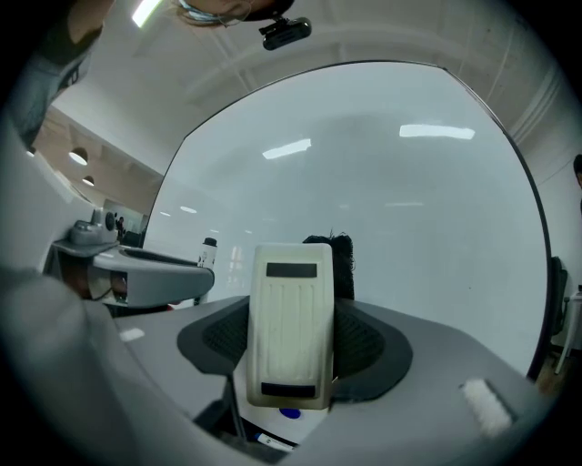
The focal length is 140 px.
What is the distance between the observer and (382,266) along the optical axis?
134 mm

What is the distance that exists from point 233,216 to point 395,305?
283 mm

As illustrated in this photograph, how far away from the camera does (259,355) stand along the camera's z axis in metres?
0.07

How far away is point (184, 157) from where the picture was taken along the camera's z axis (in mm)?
508

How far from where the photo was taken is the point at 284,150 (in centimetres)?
24.2

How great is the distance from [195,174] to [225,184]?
208 mm

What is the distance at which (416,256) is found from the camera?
0.12 meters

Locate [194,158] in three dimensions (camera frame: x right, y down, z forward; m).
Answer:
(-0.386, -0.288, 0.437)

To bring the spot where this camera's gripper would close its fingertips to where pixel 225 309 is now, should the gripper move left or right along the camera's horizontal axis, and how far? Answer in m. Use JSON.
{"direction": "left", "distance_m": 0.030}

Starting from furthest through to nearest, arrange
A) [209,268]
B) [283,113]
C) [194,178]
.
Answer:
1. [194,178]
2. [283,113]
3. [209,268]

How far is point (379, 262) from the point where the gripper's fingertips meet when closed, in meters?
0.11

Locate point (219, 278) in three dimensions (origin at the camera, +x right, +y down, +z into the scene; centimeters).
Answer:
(-13.4, 8.6, 23.1)

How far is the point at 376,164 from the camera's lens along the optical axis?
162 millimetres

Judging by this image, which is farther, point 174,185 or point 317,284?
point 174,185

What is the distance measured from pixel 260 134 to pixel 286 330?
0.38m

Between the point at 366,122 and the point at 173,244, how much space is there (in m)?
0.58

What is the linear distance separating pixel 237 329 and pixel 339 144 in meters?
0.26

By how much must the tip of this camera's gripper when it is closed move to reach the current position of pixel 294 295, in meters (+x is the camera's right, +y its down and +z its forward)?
(0.008, -0.016, -0.031)

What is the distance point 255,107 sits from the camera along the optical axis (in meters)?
0.35

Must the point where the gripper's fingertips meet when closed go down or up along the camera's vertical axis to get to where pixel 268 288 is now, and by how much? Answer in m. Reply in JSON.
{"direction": "up", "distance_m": 0.019}

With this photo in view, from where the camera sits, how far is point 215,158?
35.6cm

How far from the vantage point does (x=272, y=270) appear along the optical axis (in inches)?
3.23

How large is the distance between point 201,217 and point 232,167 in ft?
0.48

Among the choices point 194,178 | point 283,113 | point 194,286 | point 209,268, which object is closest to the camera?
point 194,286

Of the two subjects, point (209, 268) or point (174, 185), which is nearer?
point (209, 268)

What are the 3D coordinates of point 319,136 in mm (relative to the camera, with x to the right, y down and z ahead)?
(50, -171, 217)

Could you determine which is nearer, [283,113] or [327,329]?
[327,329]
